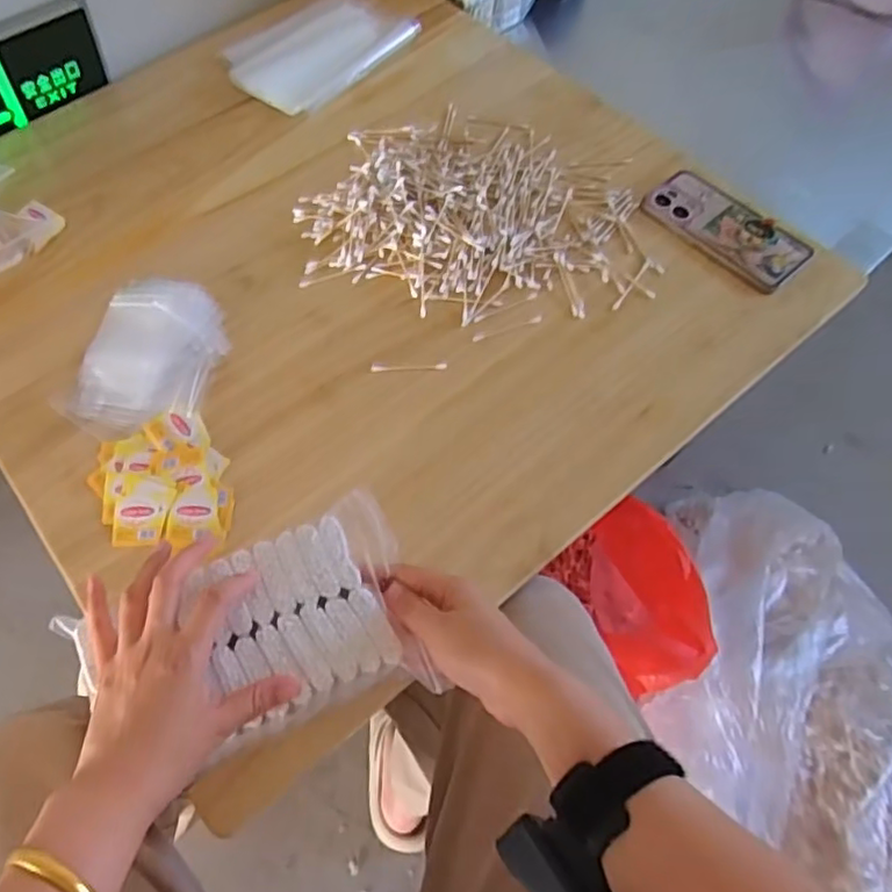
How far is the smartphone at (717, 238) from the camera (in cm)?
71.9
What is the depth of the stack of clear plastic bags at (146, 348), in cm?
66.9
